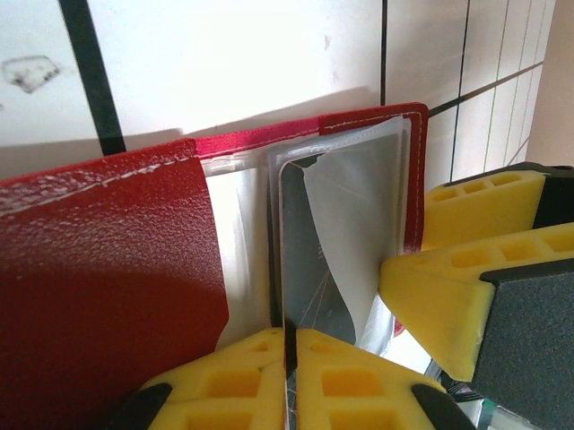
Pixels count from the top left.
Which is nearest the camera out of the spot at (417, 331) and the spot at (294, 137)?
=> spot at (294, 137)
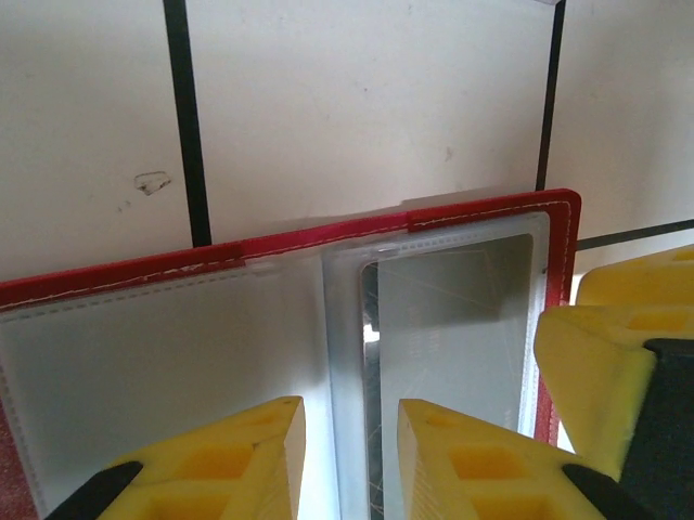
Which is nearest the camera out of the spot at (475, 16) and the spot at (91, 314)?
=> spot at (91, 314)
